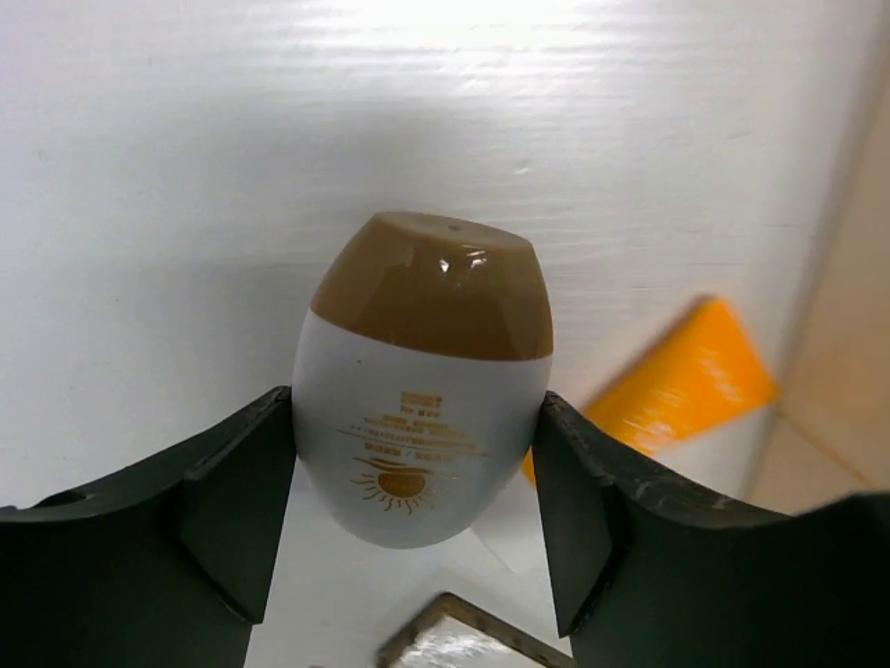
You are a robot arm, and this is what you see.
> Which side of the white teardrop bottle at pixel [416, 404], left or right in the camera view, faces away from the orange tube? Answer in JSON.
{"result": "left"}
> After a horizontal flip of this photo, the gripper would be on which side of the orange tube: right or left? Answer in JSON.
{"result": "right"}
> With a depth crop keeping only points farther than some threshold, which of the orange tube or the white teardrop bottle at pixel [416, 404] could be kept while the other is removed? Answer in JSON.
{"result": "the orange tube"}
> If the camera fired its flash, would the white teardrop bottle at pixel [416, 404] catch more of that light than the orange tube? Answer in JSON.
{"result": "yes"}
